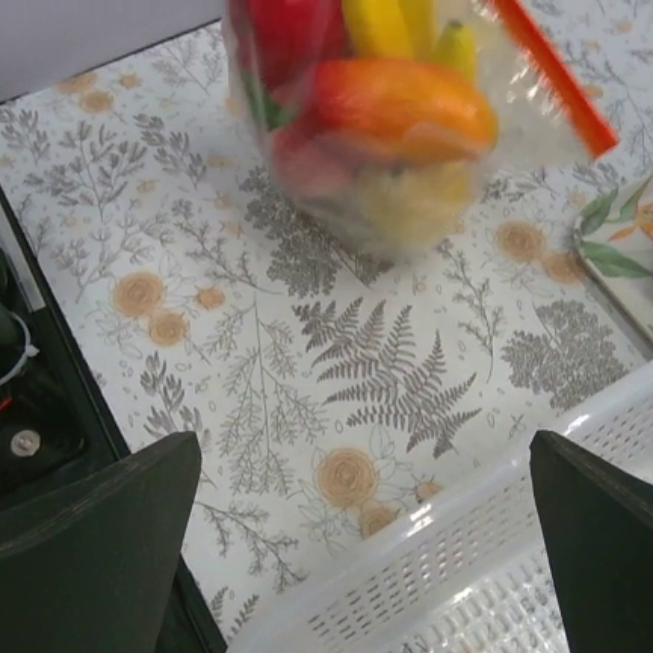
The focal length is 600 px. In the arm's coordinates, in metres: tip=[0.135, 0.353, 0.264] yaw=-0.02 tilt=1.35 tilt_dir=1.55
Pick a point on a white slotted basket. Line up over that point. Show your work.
White slotted basket: at (433, 626)
Going straight down, the gripper lands at: (364, 552)
Gap right in the picture ≈ 0.040 m
Gap up in the picture ≈ -0.024 m
Picture right, in the arm's axes = (cos(yaw), sin(yaw)) = (cos(-0.02), sin(-0.02)) = (1.000, -0.020)
Picture up, in the arm's axes = (-sin(yaw), cos(yaw)) = (0.020, 1.000)
Move = gap right × picture right + gap up × picture up = 0.040 × (1.000, -0.020) + (-0.024) × (0.020, 1.000) = (0.040, -0.025) m
Target = tip + move = (0.135, 0.353) + (0.040, -0.025) = (0.175, 0.328) m
Distance to move = √(0.040² + (-0.025)²) = 0.047 m
Already lined up (within 0.02 m)? 0.047 ≥ 0.02, so no
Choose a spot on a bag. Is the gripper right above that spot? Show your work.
Bag: at (389, 106)
Going straight down, the gripper lands at: (364, 552)
Gap right in the picture ≈ 0.013 m
Gap up in the picture ≈ 0.217 m
Picture right, in the arm's axes = (cos(yaw), sin(yaw)) = (cos(-0.02), sin(-0.02)) = (1.000, -0.020)
Picture up, in the arm's axes = (-sin(yaw), cos(yaw)) = (0.020, 1.000)
Move = gap right × picture right + gap up × picture up = 0.013 × (1.000, -0.020) + 0.217 × (0.020, 1.000) = (0.017, 0.217) m
Target = tip + move = (0.135, 0.353) + (0.017, 0.217) = (0.152, 0.570) m
Distance to move = √(0.017² + 0.217²) = 0.218 m
Lined up (within 0.02 m)? 0.218 ≥ 0.02, so no
